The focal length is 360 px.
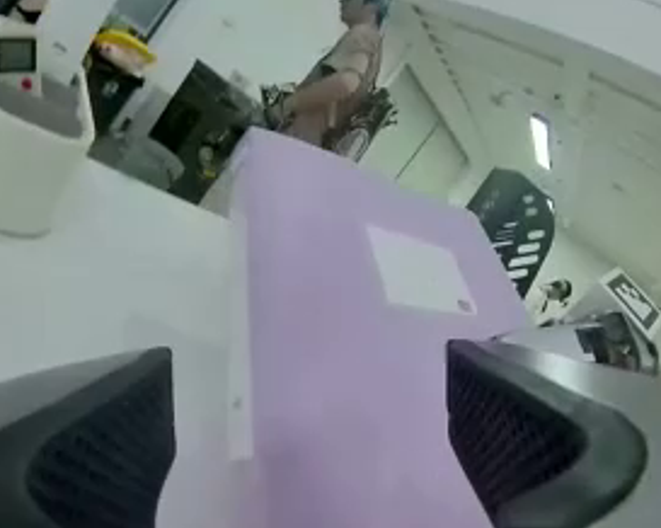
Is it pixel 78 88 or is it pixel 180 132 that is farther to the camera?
pixel 180 132

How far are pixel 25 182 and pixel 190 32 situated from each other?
2.816m

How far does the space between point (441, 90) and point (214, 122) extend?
142.76 inches

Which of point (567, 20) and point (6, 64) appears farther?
point (567, 20)

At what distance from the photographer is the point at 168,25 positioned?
2.181 meters

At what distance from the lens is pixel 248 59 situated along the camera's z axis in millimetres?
2693

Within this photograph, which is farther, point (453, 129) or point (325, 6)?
point (453, 129)

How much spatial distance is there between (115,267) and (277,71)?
10.416 ft

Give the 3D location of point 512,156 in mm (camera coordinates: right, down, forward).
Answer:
(2934, -1607, 5356)

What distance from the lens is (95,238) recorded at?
0.933ft

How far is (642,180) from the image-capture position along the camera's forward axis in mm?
2998

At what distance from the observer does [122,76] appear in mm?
1907

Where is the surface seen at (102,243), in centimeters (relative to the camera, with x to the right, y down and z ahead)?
(-19.7, -1.0, 28.8)

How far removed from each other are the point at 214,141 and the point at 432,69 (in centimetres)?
326.1

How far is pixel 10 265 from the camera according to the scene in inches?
7.73

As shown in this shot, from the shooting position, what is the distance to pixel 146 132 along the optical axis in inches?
97.07

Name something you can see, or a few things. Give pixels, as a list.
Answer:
- folder (345, 420)

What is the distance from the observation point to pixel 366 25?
1.267 m
